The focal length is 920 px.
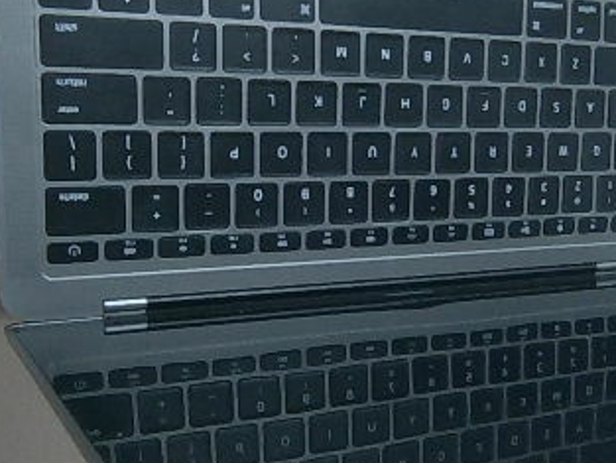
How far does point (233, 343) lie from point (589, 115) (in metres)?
0.202

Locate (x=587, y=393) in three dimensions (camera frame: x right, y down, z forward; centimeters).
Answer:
(6.8, 4.0, 22.3)

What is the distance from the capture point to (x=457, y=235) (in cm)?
37.4

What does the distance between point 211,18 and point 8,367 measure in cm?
13.9

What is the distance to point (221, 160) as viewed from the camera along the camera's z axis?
32.7cm

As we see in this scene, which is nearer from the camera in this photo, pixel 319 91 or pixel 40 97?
pixel 40 97

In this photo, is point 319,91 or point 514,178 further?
point 514,178

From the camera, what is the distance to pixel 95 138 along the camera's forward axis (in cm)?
30.7

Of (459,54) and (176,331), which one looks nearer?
(176,331)

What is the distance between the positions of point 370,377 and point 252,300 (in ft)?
0.345

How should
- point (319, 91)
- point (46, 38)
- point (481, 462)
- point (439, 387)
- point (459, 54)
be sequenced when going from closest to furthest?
point (481, 462) → point (439, 387) → point (46, 38) → point (319, 91) → point (459, 54)

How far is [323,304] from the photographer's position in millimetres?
349

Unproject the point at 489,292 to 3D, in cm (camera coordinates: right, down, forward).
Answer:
(7.6, 2.6, 38.4)

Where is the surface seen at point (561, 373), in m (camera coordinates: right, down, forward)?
(0.068, 0.038, 0.244)

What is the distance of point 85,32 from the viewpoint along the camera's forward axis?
0.993 ft

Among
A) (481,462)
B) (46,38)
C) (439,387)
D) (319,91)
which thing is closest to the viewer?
(481,462)

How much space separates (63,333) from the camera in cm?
29.7

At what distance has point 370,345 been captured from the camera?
28.3cm

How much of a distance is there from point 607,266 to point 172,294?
0.204 metres

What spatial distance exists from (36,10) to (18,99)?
0.095 ft

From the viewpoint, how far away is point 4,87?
29.4cm

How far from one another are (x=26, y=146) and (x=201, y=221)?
65 millimetres

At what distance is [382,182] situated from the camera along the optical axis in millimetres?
356
